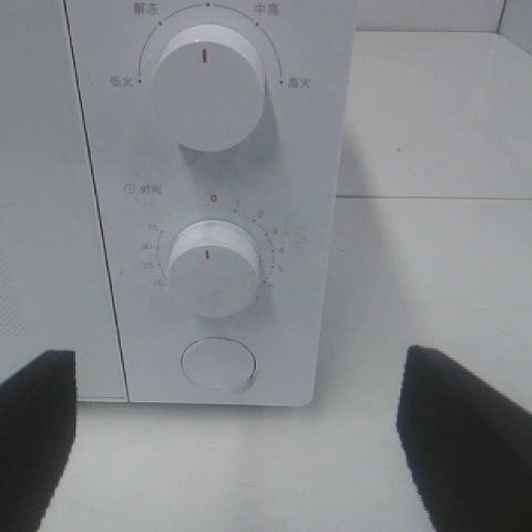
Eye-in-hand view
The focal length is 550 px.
Compared with the fingertips, the timer knob located at (213, 267) sits off to the side by 8 mm to the left.
Compared with the fingertips, the round door button located at (217, 361) sits off to the side by 7 mm to the left.
Only counting the approach direction, the round door button located at (217, 361) is forward of the fingertip plane by 124 mm.
The distance between the lens and the timer knob located at (213, 267) is 216 mm.
